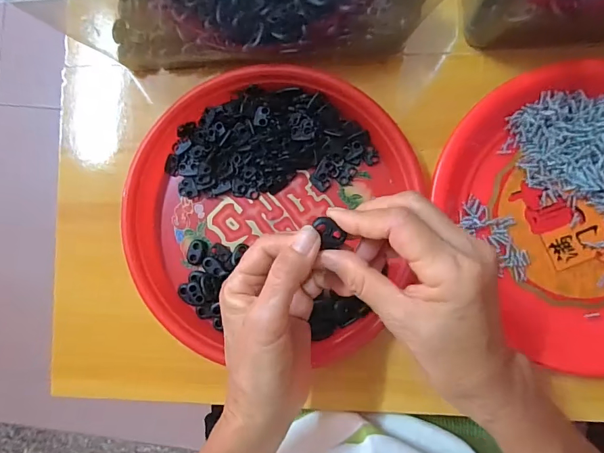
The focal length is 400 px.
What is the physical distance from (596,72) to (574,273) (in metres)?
0.16

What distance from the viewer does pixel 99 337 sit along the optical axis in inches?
15.80

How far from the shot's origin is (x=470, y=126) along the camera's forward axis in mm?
321

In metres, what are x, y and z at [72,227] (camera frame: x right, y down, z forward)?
(-0.220, 0.001, 0.372)

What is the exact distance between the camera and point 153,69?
360 mm

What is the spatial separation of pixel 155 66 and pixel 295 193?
0.570 feet

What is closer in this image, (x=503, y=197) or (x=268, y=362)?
(x=268, y=362)

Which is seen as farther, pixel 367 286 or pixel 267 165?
pixel 267 165

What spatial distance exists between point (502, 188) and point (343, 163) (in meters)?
0.13

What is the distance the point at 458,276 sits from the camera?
20.3 cm

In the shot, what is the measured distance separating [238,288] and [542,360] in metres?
0.24

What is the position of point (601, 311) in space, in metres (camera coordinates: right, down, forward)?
(0.236, 0.067, 0.331)

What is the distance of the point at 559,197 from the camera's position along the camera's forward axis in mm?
332

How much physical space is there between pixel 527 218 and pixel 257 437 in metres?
0.27

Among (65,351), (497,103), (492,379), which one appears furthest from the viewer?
(65,351)

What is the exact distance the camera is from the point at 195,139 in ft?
1.12

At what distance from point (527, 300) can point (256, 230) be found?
226 mm

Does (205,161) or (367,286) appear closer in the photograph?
(367,286)

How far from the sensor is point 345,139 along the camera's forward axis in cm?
33.7

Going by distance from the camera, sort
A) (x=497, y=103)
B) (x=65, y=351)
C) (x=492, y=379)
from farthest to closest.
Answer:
(x=65, y=351) > (x=497, y=103) > (x=492, y=379)

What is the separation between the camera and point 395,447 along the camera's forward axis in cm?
30.7

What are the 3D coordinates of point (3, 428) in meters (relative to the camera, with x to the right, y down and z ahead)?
(-0.681, 0.459, 0.880)

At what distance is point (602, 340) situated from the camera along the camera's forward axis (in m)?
0.33
